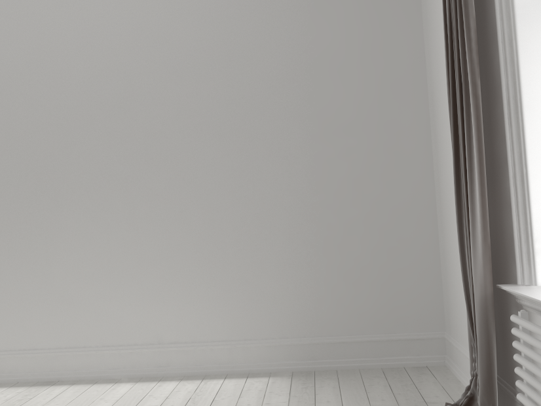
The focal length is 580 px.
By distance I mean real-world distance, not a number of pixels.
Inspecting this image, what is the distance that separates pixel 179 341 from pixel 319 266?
106 centimetres

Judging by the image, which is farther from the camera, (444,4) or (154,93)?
(154,93)

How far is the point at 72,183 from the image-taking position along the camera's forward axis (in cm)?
399

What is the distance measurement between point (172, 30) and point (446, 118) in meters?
1.92

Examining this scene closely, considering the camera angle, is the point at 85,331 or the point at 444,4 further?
the point at 85,331

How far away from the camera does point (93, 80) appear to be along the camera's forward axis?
4.00 m

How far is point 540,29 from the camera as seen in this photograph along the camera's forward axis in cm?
229

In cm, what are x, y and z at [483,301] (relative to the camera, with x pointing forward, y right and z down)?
(237, 86, 40)

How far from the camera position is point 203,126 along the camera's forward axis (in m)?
3.94

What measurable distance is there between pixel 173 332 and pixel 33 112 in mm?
1811

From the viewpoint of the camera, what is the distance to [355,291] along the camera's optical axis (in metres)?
3.83

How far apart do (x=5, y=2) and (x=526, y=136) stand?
3.58 metres

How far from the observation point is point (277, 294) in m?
3.87

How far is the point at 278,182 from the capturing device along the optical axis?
3.89 m

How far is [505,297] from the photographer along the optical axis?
2549 mm

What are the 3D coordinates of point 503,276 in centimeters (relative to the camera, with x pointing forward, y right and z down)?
(255, 102, 32)

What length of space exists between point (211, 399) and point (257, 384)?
360 mm

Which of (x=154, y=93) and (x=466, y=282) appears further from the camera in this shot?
(x=154, y=93)

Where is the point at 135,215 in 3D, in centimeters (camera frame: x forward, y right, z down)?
(395, -92, 9)

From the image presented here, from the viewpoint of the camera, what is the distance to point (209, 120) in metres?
3.94

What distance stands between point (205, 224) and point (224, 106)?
2.66ft
